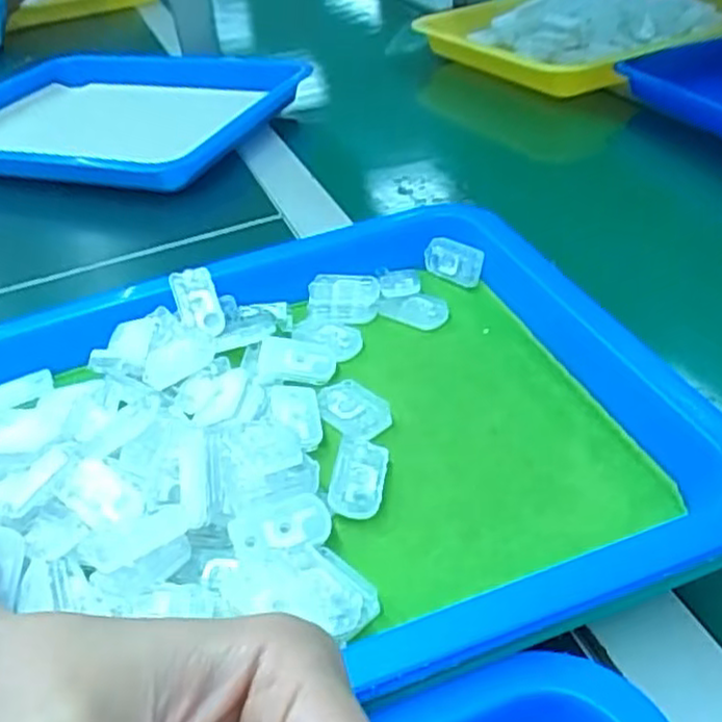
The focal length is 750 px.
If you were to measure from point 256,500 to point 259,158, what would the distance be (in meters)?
0.426

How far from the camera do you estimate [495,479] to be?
309 mm

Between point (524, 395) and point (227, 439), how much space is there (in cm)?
13.6

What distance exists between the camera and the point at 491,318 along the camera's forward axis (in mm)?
390

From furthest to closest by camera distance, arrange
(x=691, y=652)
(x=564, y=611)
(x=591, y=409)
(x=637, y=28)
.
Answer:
1. (x=637, y=28)
2. (x=591, y=409)
3. (x=691, y=652)
4. (x=564, y=611)

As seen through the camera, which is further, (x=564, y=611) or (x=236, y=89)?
(x=236, y=89)

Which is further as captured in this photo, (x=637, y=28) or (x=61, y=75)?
(x=61, y=75)

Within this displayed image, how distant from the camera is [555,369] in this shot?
1.162ft

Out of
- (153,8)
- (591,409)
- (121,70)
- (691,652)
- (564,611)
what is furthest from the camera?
(153,8)

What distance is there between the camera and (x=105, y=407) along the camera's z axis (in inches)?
13.08

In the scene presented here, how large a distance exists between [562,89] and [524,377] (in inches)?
16.73

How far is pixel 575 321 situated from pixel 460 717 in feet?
0.664

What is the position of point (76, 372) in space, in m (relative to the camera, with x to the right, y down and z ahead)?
(-0.146, 0.006, 0.386)

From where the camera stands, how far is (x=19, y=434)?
329mm

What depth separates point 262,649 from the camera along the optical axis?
0.140 m

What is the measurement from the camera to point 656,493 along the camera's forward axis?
0.947 ft

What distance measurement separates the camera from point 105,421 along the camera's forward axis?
32.5cm

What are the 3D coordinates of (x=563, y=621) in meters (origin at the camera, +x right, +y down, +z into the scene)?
(0.063, 0.081, 0.232)

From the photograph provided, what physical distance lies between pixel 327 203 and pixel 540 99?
239 mm

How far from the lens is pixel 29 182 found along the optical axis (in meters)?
0.651

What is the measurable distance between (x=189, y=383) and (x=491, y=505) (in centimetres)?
14.6

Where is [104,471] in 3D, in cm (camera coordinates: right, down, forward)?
(-10.5, 4.5, 30.6)

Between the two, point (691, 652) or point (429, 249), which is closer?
point (691, 652)
